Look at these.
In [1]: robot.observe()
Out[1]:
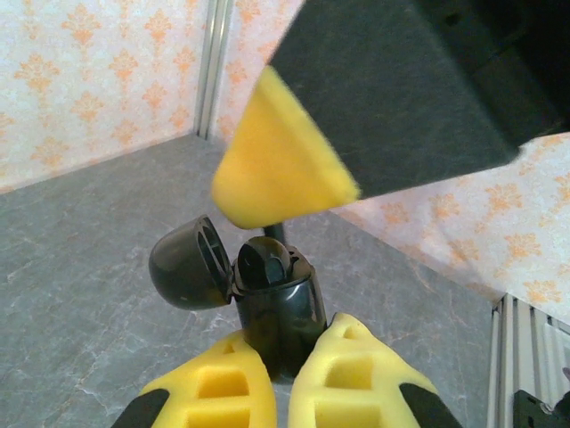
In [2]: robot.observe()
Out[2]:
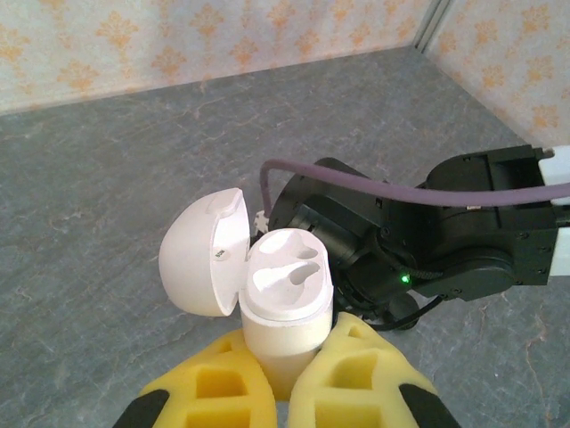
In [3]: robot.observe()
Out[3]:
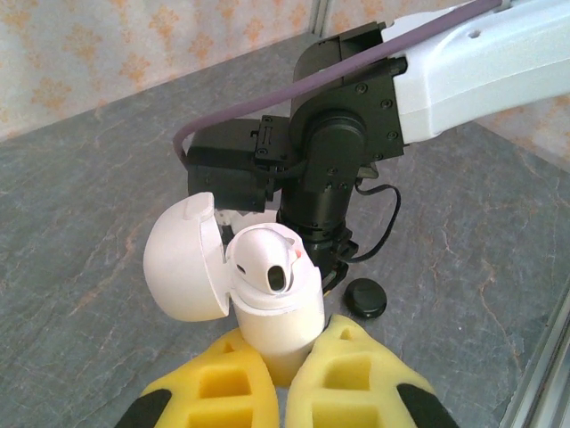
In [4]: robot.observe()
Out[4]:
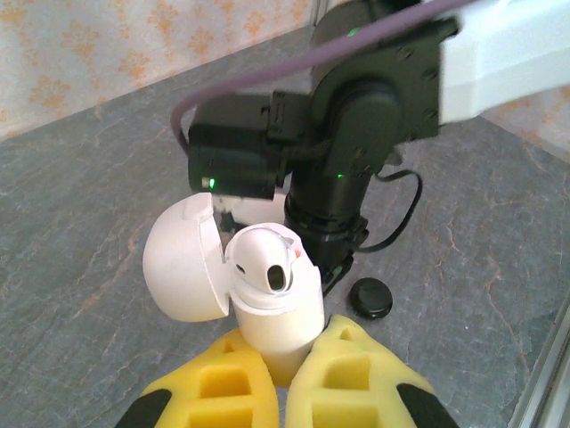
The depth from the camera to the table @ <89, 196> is 18 inches.
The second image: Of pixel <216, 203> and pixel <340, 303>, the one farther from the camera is pixel <340, 303>.
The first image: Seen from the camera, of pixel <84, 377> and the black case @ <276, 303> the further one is pixel <84, 377>.
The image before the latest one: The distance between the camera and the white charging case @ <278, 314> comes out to 3 inches.
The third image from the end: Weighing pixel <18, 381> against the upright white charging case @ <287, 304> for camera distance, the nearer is the upright white charging case @ <287, 304>.
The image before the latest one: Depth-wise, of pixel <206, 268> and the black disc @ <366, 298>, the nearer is pixel <206, 268>.
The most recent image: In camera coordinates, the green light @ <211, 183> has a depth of 9 inches.
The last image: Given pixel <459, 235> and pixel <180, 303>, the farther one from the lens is pixel <459, 235>.
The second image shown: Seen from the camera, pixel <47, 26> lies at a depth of 19 inches.
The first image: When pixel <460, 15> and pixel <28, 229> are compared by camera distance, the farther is pixel <28, 229>.
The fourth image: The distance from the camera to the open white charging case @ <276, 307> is 3 inches.
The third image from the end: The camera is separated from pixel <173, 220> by 18 inches.
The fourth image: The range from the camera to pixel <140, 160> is 20 inches.
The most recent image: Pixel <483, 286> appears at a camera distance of 17 inches.
